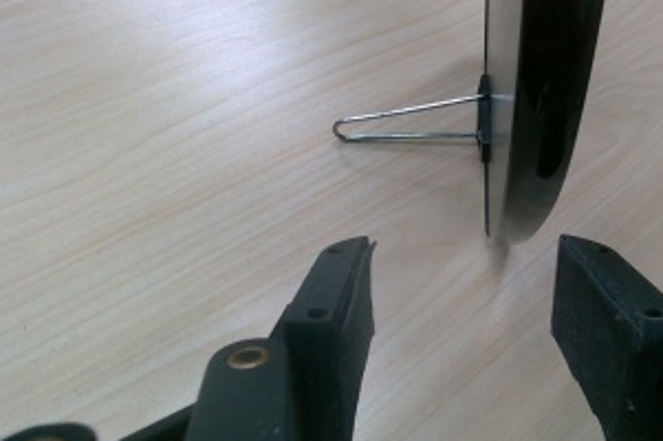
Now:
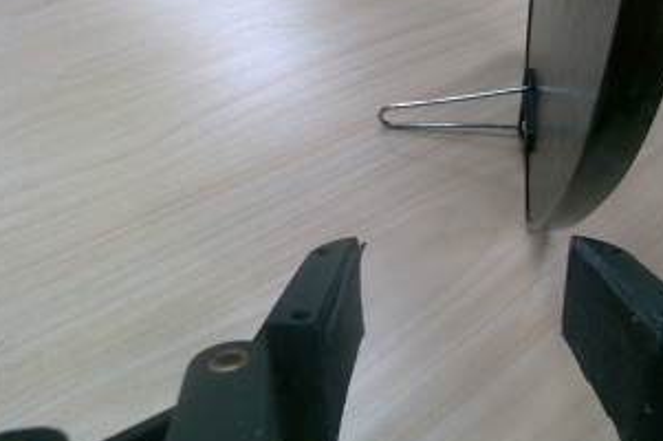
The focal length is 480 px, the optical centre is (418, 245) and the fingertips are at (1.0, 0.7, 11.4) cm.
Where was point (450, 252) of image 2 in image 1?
[408, 268]
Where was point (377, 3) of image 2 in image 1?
[337, 9]
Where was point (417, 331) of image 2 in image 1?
[385, 344]
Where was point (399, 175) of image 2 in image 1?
[356, 190]
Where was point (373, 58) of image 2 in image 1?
[330, 68]
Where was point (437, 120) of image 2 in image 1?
[393, 131]
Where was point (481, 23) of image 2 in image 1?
[439, 28]
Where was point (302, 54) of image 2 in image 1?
[259, 66]
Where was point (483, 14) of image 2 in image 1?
[441, 18]
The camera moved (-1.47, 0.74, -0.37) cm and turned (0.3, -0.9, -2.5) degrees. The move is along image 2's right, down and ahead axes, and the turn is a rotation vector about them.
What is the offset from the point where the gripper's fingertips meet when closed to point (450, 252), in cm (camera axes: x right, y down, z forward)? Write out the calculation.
Same point in image 1: (408, 268)
Lens distortion: small
Without the rotation = (408, 268) rotated by (-0.3, 0.9, 2.5) degrees = (414, 270)
Disparity in x = 414 − 450 = -36 px
Pixels from centre = 414 − 418 = -4 px
Depth = (focal length × move right − pixels from centre × move ahead) / disparity = (480 × (-1.47) − (-4) × (-0.37)) / (-36) = (-705.6 − 1.48) / (-36) = -707.08 / (-36) = 19.6 cm
Right of the camera = (x − centre x) × depth / focal length = (450 − 418) × 19.6 / 480 = 1.3 cm
Down from the camera = (y − centre y) × depth / focal length = (252 − 245) × 19.6 / 480 = 0.3 cm
Offset = (right, down, depth) − fingertips = (1.3, 0.3, 19.6) − (1.0, 0.7, 11.4) = (0.3, -0.4, 8.2) cm
Would the fingertips close on that exact spot? no
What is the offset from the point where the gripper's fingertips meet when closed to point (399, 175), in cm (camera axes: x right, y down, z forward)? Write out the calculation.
Same point in image 1: (356, 190)
Lens distortion: small
Without the rotation = (356, 190) rotated by (-0.3, 0.9, 2.5) degrees = (366, 190)
Disparity in x = 366 − 399 = -33 px
Pixels from centre = 366 − 418 = -52 px
Depth = (focal length × move right − pixels from centre × move ahead) / disparity = (480 × (-1.47) − (-52) × (-0.37)) / (-33) = (-705.6 − 19.24) / (-33) = -724.84 / (-33) = 22.0 cm
Right of the camera = (x − centre x) × depth / focal length = (399 − 418) × 22.0 / 480 = -0.9 cm
Down from the camera = (y − centre y) × depth / focal length = (175 − 245) × 22.0 / 480 = -3.2 cm
Offset = (right, down, depth) − fingertips = (-0.9, -3.2, 22.0) − (1.0, 0.7, 11.4) = (-1.9, -3.9, 10.6) cm
Would the fingertips close on that exact spot? no
